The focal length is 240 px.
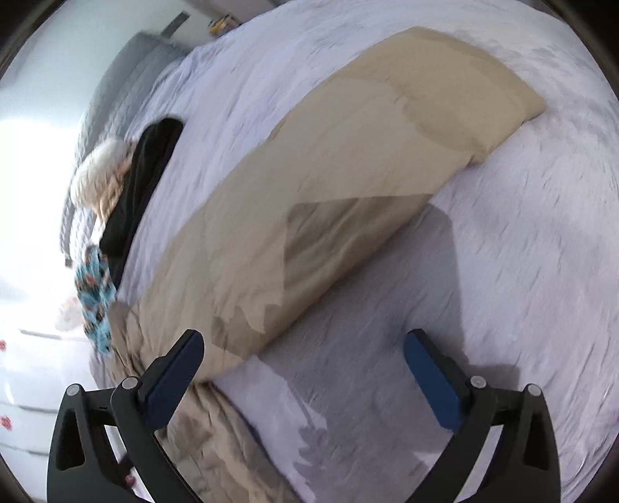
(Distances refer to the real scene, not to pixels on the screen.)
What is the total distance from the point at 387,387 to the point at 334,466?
0.239 ft

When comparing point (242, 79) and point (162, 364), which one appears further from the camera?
point (242, 79)

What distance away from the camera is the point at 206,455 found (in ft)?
0.59

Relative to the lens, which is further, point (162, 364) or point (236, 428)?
point (236, 428)

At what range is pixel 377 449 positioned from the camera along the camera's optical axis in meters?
0.10

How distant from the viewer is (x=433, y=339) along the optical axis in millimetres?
103

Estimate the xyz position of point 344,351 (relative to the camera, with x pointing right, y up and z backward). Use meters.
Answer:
(0.024, -0.053, -0.136)

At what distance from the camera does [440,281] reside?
0.11m

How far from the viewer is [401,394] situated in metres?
0.11

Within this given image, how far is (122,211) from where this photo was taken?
1.706 ft

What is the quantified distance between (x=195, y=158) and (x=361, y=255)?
36.2 cm

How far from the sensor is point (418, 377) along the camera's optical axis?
89 millimetres

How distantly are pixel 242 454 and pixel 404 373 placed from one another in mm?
141

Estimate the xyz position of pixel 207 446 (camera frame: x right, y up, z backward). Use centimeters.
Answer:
(-10.0, -18.9, -17.8)

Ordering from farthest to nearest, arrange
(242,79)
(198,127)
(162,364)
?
(198,127) → (242,79) → (162,364)

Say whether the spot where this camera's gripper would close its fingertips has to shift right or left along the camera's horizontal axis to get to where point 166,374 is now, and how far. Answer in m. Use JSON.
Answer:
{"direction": "left", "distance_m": 0.055}

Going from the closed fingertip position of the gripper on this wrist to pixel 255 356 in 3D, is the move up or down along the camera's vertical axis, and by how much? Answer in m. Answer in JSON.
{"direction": "down", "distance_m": 0.037}

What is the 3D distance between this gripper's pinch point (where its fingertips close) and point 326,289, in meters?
0.03

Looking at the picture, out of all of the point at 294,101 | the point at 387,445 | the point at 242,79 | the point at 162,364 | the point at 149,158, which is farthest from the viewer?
the point at 149,158

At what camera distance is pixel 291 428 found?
14.2 cm

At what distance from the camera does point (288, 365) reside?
16.0cm

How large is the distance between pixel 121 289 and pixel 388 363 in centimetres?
68.2

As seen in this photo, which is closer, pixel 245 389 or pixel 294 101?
pixel 245 389

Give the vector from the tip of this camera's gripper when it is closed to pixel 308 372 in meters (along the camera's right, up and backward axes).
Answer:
(0.002, -0.037, -0.020)

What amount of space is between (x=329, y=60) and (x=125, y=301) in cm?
67.0

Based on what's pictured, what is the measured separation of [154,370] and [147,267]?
41.8 cm

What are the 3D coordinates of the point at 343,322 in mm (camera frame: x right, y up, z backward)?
(24, -35, -139)
